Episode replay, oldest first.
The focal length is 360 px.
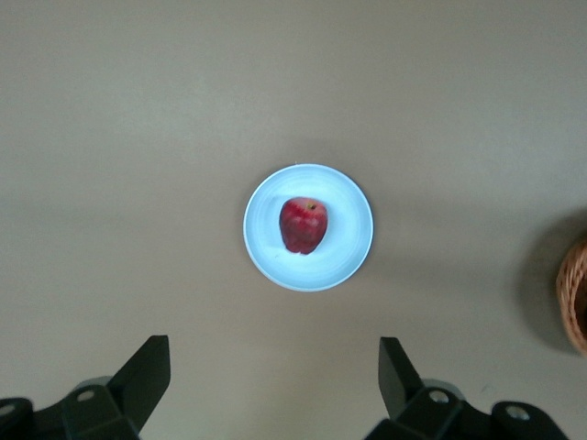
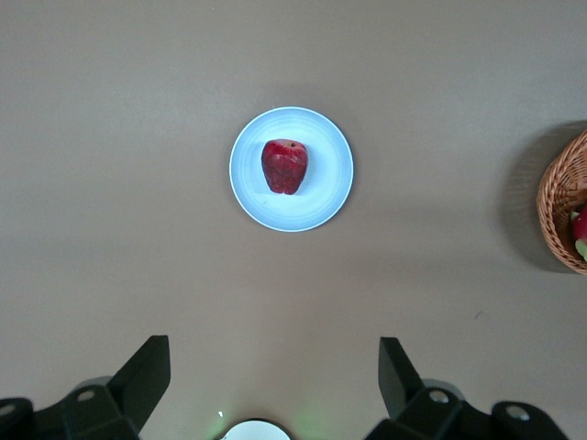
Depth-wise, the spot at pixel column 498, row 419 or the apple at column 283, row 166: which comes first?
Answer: It's the spot at pixel column 498, row 419.
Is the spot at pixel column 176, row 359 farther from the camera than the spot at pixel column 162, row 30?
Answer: Yep
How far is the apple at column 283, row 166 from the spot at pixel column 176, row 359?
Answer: Around 43.5 cm.
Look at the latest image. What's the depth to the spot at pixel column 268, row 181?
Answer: It's about 54.5 cm away.
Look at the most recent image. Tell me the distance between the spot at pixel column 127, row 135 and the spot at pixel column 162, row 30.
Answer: Looks like 17.8 cm.
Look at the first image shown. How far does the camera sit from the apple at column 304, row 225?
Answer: Estimated at 48.9 cm.
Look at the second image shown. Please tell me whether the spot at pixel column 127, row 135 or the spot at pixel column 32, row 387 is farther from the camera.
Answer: I'd go with the spot at pixel column 32, row 387.
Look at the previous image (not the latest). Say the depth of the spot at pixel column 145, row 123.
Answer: It's about 56.1 cm away.
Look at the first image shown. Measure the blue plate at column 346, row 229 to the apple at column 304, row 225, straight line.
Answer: Approximately 10.2 cm.
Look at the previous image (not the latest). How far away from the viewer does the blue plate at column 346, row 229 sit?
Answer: The blue plate at column 346, row 229 sits about 56.5 cm away.
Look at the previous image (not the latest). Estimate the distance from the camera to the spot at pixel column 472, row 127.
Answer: Maybe 53.3 cm.
